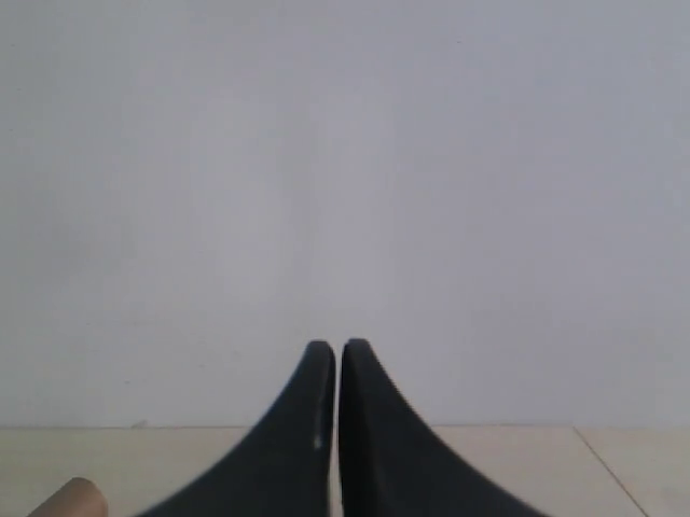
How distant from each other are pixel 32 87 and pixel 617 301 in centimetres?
76.7

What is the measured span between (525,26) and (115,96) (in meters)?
0.481

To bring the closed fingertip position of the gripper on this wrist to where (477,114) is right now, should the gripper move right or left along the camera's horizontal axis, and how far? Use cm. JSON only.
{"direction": "right", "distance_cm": 16.1}

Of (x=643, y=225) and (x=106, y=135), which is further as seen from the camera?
(x=643, y=225)

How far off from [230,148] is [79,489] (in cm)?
39.4

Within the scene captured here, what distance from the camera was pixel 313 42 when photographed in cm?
61.4

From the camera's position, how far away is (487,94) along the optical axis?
63.5 centimetres

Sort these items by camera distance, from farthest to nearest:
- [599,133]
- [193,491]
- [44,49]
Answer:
[599,133] → [44,49] → [193,491]

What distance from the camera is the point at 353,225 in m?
0.671

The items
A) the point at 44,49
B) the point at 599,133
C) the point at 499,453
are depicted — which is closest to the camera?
the point at 44,49

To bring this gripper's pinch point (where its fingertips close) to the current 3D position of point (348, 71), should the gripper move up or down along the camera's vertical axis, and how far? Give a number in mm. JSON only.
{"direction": "up", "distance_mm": 224}

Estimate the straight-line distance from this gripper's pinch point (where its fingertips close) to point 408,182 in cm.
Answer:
55.4

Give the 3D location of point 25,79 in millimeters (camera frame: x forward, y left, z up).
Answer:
(618, 366, 181)

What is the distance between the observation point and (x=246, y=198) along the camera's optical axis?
66.0 cm

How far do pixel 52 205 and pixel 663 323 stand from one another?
2.621 feet

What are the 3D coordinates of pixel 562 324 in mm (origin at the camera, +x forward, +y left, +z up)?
(710, -291, -118)

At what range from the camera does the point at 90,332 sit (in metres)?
0.701

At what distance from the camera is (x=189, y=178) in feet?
2.140

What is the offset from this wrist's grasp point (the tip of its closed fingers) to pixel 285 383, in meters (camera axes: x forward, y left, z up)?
(0.604, 0.079, -0.170)

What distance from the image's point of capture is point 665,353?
28.44 inches

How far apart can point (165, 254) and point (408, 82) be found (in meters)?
0.368

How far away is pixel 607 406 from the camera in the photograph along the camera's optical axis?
74.1cm

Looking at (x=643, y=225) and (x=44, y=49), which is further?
(x=643, y=225)

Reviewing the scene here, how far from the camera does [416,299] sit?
69.8 cm

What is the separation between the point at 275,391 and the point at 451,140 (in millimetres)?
406

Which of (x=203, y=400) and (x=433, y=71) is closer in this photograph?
(x=433, y=71)

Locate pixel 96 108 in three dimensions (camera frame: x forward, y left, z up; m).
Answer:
(0.629, 0.290, 0.150)
